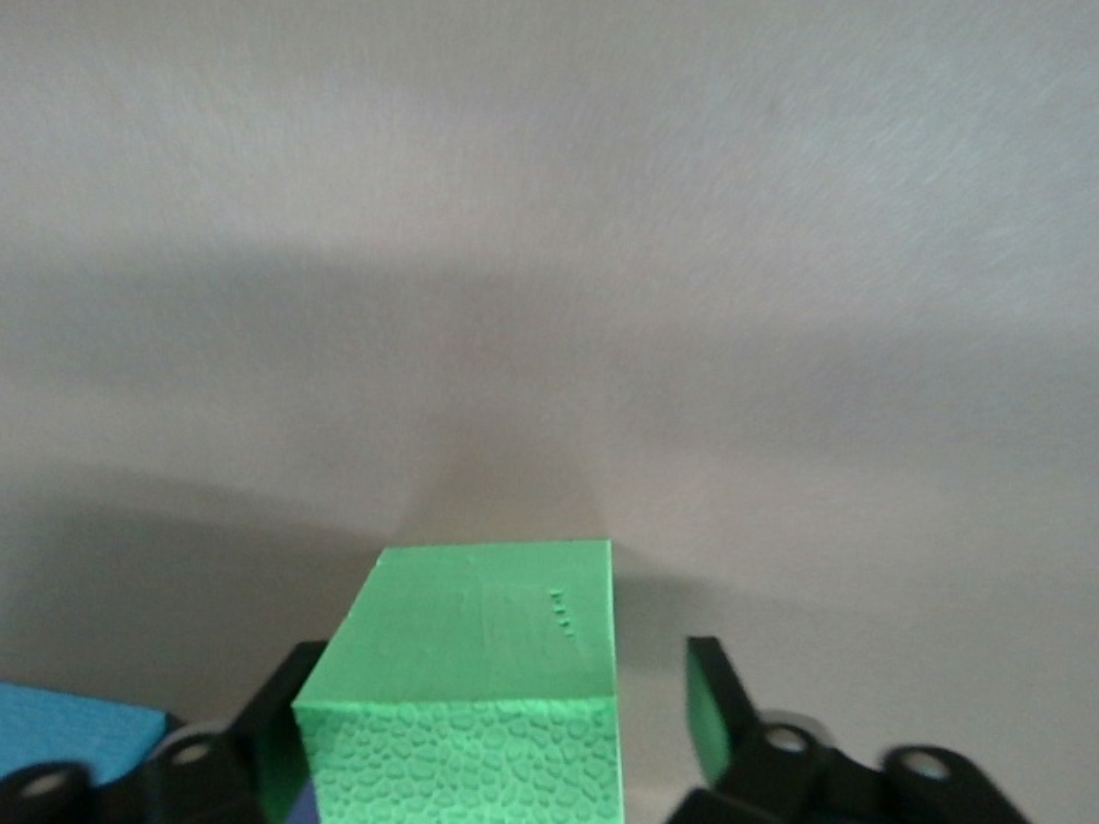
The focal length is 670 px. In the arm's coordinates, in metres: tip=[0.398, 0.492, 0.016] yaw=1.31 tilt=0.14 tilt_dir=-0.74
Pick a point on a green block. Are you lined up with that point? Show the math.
Green block: at (462, 685)
Spot straight below the gripper: (510, 656)
Error right in the image ≈ -0.005 m
Error up in the image ≈ 0.017 m (as if seen from straight overhead; perspective puts the point's pixel below the landing spot)
Image right, in the arm's axes = (cos(yaw), sin(yaw)) = (cos(1.31), sin(1.31)) = (0.258, 0.966)
Image up, in the arm's axes = (-sin(yaw), cos(yaw)) = (-0.966, 0.258)
Move = error right · image right + error up · image up = -0.005 · (0.258, 0.966) + 0.017 · (-0.966, 0.258) = (-0.018, 0.000) m
Goal = tip + move = (0.398, 0.492) + (-0.018, 0.000) = (0.380, 0.492) m
Distance to move = √((-0.018)² + 0.000²) = 0.018 m
Lined up (within 0.02 m)? 0.018 < 0.02, so yes
